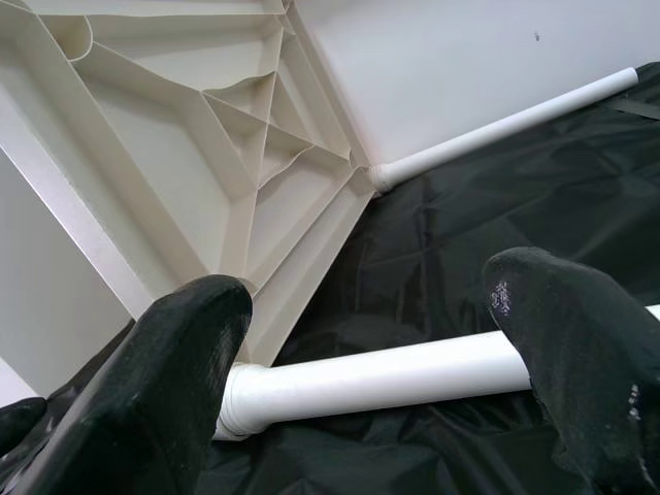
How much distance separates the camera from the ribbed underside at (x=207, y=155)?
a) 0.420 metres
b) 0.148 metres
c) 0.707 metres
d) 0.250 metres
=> a
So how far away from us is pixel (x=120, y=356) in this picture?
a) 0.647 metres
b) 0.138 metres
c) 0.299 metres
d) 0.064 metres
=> d
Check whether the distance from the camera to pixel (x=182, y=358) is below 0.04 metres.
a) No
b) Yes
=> a
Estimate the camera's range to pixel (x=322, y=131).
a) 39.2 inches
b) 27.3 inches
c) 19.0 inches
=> b
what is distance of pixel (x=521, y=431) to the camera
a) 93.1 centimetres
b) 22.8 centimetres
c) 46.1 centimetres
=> b
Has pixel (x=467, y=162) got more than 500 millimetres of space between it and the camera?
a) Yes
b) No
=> a
